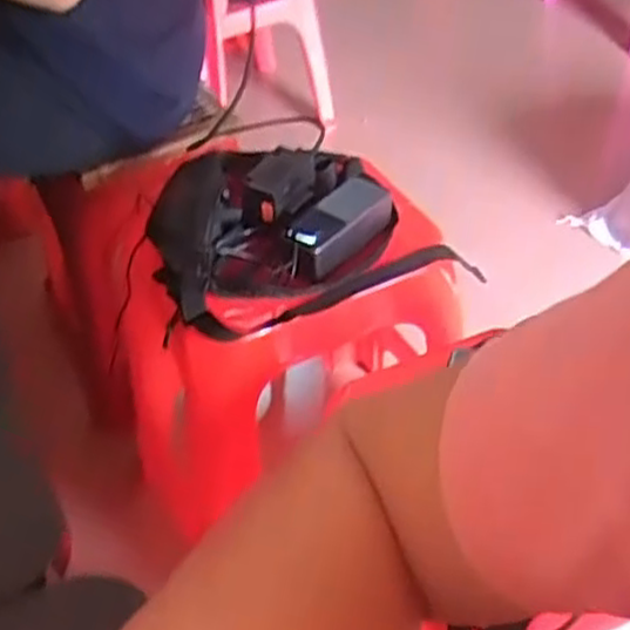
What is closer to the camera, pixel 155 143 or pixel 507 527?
pixel 507 527

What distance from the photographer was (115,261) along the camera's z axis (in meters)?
1.15

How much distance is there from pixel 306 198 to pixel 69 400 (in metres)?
0.63

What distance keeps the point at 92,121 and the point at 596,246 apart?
1048mm

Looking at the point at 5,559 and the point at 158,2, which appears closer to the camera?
the point at 5,559

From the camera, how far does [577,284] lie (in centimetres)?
166.2

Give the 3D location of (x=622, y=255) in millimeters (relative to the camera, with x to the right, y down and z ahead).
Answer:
(593, -115, 1674)

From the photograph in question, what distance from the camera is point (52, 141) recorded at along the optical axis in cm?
108.5

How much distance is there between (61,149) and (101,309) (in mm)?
252

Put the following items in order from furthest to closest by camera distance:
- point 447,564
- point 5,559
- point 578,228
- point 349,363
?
point 578,228 → point 349,363 → point 5,559 → point 447,564

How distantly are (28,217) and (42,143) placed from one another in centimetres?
42.3

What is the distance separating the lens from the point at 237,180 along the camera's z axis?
3.005 ft

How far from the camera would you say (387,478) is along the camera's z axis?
32.8 cm

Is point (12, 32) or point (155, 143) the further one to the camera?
point (155, 143)

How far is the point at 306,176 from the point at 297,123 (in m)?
0.12

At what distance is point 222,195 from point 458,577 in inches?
26.20

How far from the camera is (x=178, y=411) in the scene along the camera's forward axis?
3.309ft

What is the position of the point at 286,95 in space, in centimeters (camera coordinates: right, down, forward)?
(-6.6, -50.9, 203.5)

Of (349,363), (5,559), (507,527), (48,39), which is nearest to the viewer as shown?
(507,527)

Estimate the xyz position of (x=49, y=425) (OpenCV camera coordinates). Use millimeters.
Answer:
(-411, 171, 1327)

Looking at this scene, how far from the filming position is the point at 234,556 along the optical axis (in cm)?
30.9

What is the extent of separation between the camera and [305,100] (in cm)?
191.3

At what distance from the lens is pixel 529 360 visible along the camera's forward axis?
281 mm
